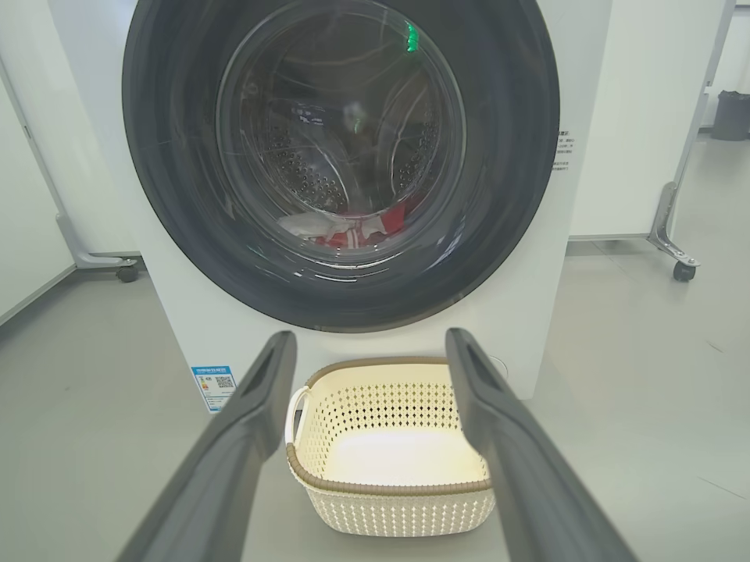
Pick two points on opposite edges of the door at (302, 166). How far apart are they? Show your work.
Physical size: about 46.1 cm
Opposite edges: (135, 166), (551, 166)
Size in the image = 551 - 135 = 416 px
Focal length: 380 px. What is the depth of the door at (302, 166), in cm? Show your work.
Depth = focal length * physical size / size in the image = 380 * 46.1 / 416 = 42.1 cm
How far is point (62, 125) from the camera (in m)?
0.998
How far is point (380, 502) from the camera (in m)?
0.427
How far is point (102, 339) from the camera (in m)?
0.934
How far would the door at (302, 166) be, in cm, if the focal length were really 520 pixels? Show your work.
Depth = focal length * physical size / size in the image = 520 * 46.1 / 416 = 57.6 cm
